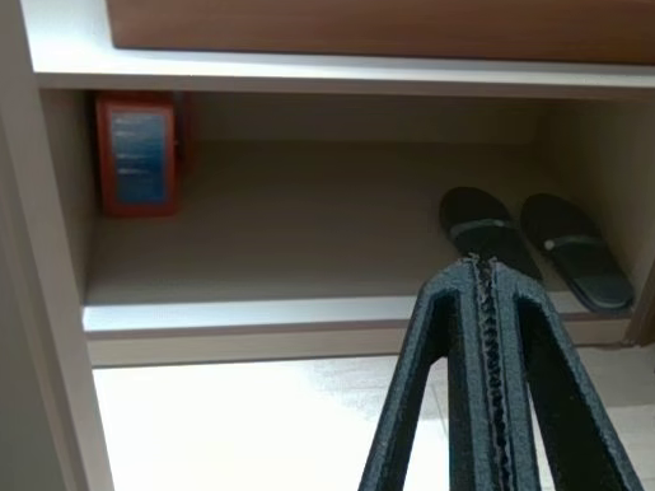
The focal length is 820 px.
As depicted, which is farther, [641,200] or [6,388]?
[641,200]

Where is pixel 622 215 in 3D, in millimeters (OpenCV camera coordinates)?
(440, -44, 1208)

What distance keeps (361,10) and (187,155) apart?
580 millimetres

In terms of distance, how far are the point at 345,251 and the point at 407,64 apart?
1.252 ft

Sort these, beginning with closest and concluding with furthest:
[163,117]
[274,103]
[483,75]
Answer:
[483,75] → [163,117] → [274,103]

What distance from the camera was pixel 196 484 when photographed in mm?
977

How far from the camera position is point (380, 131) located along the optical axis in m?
1.507

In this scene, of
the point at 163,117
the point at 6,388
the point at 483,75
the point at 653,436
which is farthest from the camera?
the point at 163,117

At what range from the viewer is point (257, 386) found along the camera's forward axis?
110.0 cm

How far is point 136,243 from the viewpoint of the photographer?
4.168 feet

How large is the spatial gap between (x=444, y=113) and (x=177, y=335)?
65.8 centimetres

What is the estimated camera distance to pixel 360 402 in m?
1.085

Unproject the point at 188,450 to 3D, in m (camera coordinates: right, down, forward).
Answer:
(-0.171, 0.255, 1.014)

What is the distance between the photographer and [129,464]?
99.6 cm

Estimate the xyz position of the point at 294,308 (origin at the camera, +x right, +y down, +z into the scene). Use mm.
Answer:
(-45, 92, 1168)

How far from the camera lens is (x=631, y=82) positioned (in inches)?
38.17

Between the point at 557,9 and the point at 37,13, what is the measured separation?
0.597 metres

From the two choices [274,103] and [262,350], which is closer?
[262,350]

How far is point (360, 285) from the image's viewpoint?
120.2 cm

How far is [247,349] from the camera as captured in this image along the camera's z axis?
3.790 ft

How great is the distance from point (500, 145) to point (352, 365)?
1.874 feet

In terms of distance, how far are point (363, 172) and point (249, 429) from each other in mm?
541

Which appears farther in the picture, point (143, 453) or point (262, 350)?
point (262, 350)
